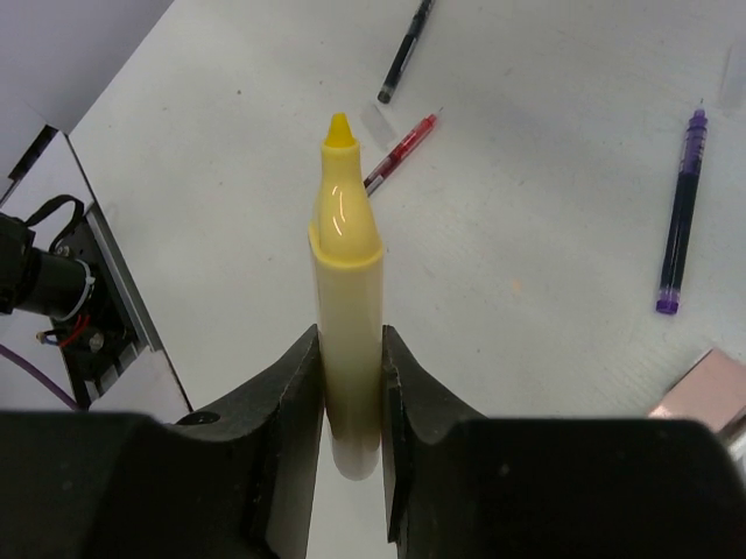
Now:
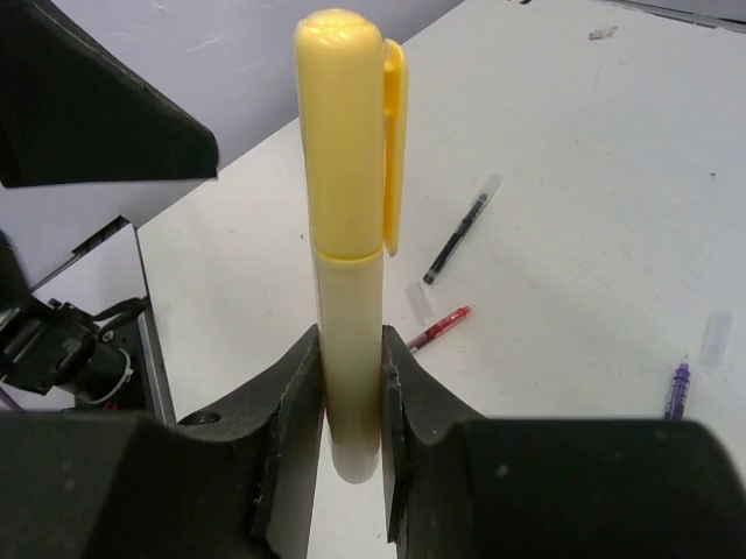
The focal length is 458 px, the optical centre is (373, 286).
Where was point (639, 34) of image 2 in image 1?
out of view
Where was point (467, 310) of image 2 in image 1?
[433, 119]
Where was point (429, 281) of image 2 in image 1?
[385, 99]
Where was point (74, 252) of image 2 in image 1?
[11, 177]
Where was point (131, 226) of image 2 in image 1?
[61, 134]
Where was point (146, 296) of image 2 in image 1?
[93, 202]
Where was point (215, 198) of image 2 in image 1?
[141, 79]
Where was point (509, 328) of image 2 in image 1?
[485, 127]
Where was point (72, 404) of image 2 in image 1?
[49, 327]
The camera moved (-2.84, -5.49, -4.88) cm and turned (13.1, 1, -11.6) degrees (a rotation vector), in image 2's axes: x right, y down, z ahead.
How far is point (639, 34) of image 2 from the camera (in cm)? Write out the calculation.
Same point in image 1: out of view, so can't triangulate
Depth by eye ≈ 52.6 cm
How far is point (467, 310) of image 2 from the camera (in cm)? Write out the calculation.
Same point in image 1: (433, 119)
Lens distortion: small
With the camera's turn undone = (433, 119) rotated by (-13.1, -1, 11.6) degrees = (442, 243)
Disparity in y = 243 - 310 = -67 px
Pixels from centre = 243 - 286 = -43 px
Depth = (focal length * move down - pixels from centre * move ahead) / disparity = (458 * (-5.49) - (-43) * (-4.88)) / (-67) = (-2514.42 - 209.84) / (-67) = -2724.26 / (-67) = 40.7 cm
